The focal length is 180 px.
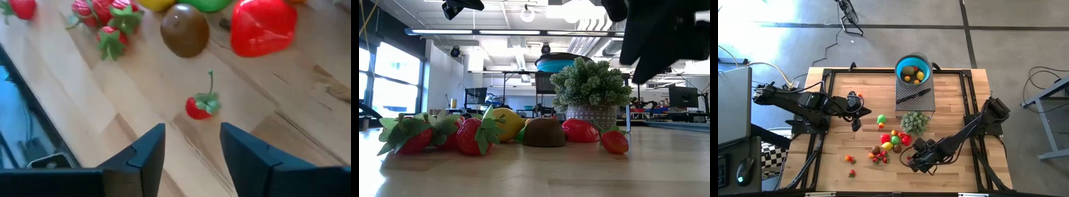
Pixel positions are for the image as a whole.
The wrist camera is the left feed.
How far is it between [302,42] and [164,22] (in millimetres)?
125

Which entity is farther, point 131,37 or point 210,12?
point 131,37

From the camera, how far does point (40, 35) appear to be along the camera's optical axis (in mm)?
278

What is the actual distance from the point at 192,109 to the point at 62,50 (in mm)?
219

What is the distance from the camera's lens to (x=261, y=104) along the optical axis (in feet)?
0.539

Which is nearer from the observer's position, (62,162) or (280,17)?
(280,17)

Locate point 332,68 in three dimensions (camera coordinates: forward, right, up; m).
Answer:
(0.146, 0.128, 0.025)

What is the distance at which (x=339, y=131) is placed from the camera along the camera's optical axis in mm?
143

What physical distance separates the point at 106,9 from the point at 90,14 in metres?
0.025

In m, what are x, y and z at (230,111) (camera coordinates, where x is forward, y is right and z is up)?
(0.174, 0.050, -0.013)

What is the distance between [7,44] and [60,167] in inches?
9.90

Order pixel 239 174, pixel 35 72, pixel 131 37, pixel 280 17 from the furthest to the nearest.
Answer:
pixel 35 72 > pixel 131 37 > pixel 280 17 > pixel 239 174

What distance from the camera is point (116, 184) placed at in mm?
39

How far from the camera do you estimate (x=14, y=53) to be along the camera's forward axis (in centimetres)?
29.8

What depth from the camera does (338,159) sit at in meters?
0.143

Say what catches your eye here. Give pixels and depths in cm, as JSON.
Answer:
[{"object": "small red cherry", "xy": [200, 105], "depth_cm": 16.6}]

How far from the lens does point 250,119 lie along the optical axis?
6.58 inches

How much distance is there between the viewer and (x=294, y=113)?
0.155 metres
